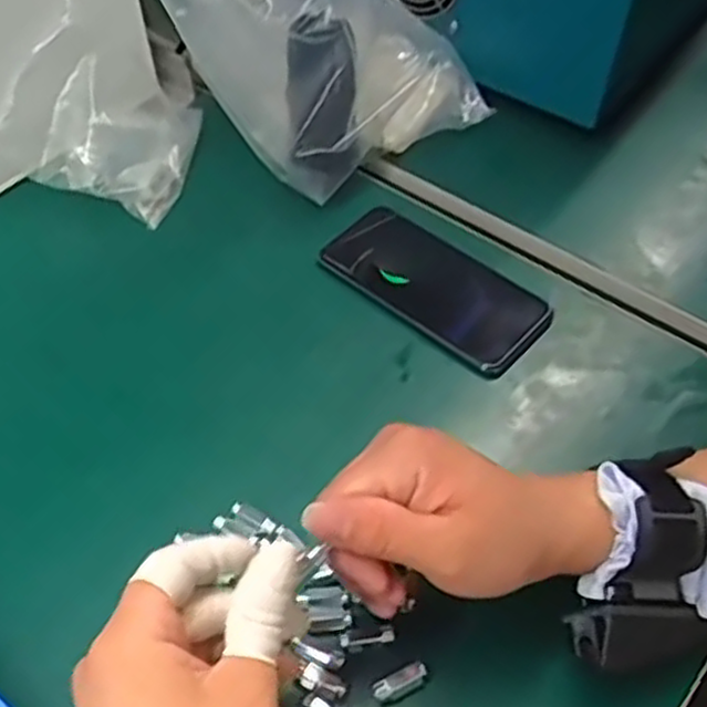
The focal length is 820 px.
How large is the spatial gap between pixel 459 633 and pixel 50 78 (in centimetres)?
47.0

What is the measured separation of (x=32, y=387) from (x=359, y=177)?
0.962 ft

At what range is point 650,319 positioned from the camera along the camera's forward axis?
564mm

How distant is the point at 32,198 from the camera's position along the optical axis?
59.7cm

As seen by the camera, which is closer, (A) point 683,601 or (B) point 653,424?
(A) point 683,601

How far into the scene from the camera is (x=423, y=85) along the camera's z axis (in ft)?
2.079

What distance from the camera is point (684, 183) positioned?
24.91 inches

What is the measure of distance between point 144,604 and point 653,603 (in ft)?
0.770

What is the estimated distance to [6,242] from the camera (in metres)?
0.589

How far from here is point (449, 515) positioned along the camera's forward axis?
1.130 ft

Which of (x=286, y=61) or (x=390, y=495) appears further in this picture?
(x=286, y=61)

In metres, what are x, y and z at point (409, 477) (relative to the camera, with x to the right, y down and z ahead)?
(0.024, 0.053, 0.348)

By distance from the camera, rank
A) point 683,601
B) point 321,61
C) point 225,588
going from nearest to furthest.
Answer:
point 225,588 → point 683,601 → point 321,61

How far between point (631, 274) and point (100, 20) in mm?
423

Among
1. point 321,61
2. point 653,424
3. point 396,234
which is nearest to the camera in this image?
point 653,424

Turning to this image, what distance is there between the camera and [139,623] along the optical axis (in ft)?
0.991

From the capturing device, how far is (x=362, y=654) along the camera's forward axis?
407mm

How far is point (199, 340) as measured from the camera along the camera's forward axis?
1.949 ft

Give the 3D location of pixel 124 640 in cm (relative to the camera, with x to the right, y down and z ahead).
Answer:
(-8.5, 10.7, 29.8)

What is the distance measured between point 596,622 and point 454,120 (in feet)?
1.364

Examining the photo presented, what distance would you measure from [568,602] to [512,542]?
72mm

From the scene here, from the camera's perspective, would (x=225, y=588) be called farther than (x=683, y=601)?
No

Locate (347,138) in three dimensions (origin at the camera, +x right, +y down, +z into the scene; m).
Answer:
(-0.004, -0.152, 0.587)
